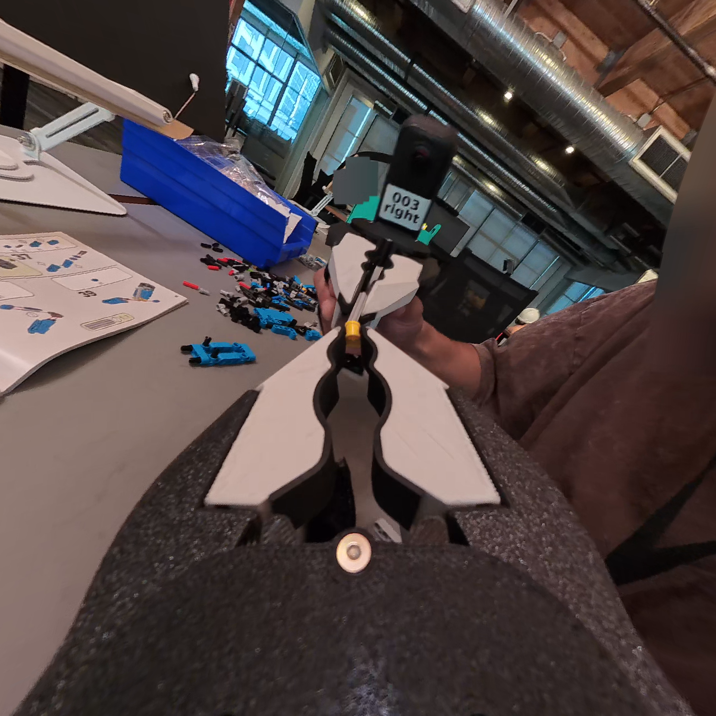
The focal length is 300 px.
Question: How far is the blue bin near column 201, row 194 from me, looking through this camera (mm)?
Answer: 481 millimetres

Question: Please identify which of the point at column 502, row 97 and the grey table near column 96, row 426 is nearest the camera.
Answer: the grey table near column 96, row 426

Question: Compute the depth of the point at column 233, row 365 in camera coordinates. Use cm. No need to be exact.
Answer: 28 centimetres

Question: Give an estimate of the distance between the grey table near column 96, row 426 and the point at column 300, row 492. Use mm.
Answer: 175 millimetres

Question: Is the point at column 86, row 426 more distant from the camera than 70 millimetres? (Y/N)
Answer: Y

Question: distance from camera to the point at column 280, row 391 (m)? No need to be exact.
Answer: 0.09 metres

